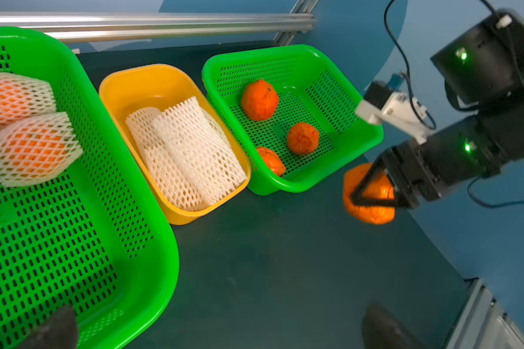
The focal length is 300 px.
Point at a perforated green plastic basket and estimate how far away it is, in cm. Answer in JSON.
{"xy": [318, 96], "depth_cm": 67.6}
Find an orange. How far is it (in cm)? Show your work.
Position in the image: (259, 101)
Endpoints: (248, 85), (270, 116)
Apparent span = √((270 - 248)² + (116 - 85)²) = 38 px
Physical span ≈ 7.1 cm
Depth = focal length × physical span / apparent span = 300 × 7.1 / 38 = 56.1 cm
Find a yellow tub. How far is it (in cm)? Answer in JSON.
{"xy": [156, 85], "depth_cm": 50.5}
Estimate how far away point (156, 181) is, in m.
0.377
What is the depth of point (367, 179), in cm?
36.0
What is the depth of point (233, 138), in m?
0.440
